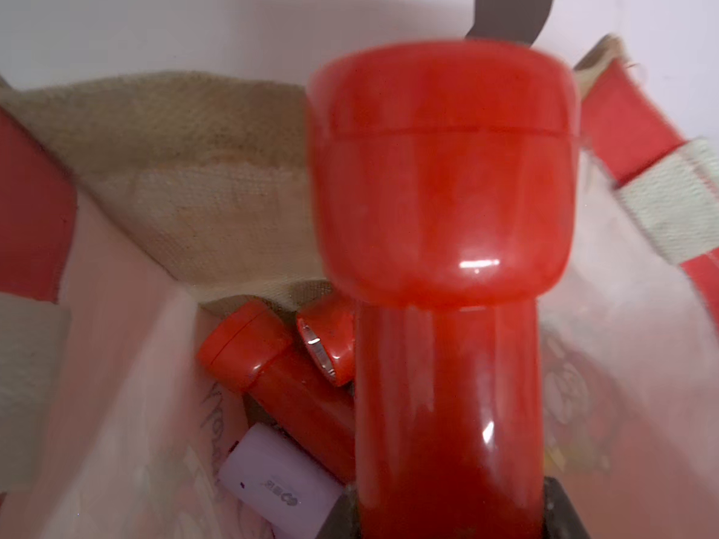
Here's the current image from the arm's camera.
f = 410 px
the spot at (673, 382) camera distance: 155 mm.
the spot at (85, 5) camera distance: 256 mm.
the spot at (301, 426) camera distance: 234 mm.
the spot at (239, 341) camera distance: 232 mm.
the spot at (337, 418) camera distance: 234 mm.
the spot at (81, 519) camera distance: 125 mm.
